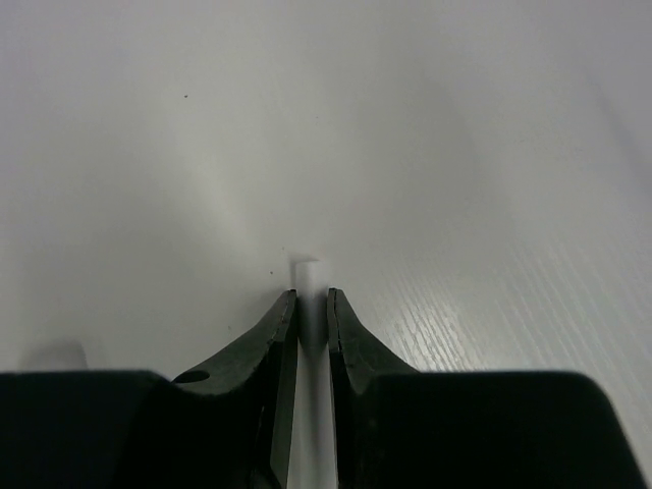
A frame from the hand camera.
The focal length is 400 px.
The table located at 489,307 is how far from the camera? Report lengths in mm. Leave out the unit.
155
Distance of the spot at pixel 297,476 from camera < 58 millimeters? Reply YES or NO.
NO.
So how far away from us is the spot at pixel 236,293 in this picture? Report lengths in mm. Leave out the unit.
147
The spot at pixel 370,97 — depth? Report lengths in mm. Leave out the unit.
163
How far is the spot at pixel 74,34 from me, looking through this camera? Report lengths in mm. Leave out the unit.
155
